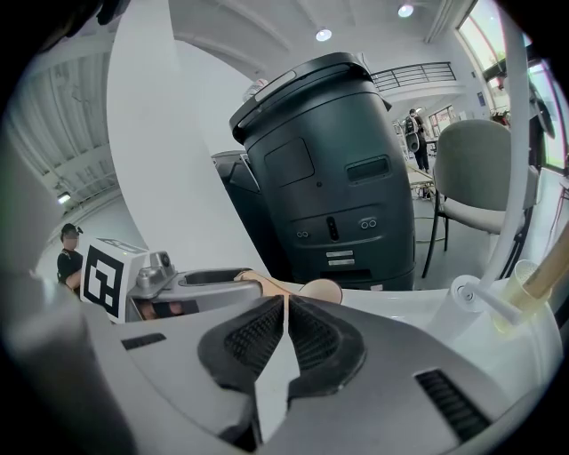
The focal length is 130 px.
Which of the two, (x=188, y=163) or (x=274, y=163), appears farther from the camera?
(x=274, y=163)

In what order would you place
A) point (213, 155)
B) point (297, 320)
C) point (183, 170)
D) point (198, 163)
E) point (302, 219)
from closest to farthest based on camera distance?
point (297, 320), point (183, 170), point (198, 163), point (302, 219), point (213, 155)

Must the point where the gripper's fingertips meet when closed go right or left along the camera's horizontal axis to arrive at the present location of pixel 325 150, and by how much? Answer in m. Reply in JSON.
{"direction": "right", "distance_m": 0.114}

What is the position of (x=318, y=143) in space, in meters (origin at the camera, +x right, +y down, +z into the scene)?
(0.088, -0.238, 0.335)

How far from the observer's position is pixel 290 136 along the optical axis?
356 millimetres

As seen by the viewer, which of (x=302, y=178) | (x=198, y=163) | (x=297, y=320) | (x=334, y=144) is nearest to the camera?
(x=297, y=320)

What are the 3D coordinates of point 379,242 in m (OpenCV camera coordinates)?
(0.300, 0.045, 0.388)

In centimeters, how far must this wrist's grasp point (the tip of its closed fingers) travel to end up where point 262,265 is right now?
34.0

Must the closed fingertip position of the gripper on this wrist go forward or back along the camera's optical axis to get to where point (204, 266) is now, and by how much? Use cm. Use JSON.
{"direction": "forward", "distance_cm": 17.4}

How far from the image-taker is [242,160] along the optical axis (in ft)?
2.45

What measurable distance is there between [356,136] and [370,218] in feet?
0.78

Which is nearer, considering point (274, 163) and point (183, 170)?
point (183, 170)

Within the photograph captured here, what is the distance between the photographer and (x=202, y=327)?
0.154ft

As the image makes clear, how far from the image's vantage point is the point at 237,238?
0.37 m

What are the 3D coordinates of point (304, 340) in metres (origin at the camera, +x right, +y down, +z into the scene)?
(0.013, 0.083, 0.081)

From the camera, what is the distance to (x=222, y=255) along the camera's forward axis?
0.32m

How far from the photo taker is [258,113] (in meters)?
0.35

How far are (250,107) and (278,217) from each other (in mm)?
382

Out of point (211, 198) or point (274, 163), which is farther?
point (274, 163)

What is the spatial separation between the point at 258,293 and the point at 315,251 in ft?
1.29

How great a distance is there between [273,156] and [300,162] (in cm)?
9.7

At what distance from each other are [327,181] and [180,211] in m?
0.39

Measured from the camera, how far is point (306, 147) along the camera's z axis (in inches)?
13.96

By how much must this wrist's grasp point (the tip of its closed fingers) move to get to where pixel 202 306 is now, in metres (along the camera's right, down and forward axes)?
(-0.071, 0.018, -0.006)

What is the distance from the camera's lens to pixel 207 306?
10.4 cm

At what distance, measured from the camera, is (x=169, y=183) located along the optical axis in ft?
0.76

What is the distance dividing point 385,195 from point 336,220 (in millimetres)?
166
